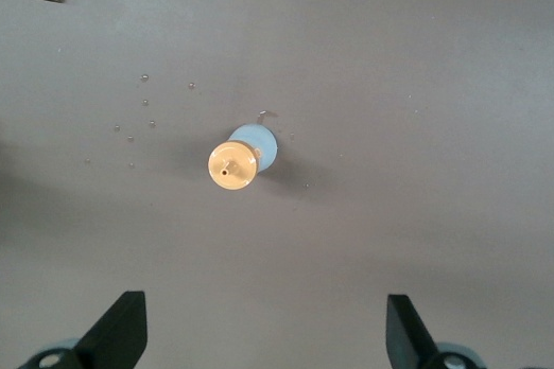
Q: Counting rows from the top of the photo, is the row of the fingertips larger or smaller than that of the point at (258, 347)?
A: Smaller
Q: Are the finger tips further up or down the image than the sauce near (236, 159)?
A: Down
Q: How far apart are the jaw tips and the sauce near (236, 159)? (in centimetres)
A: Approx. 29.2 cm
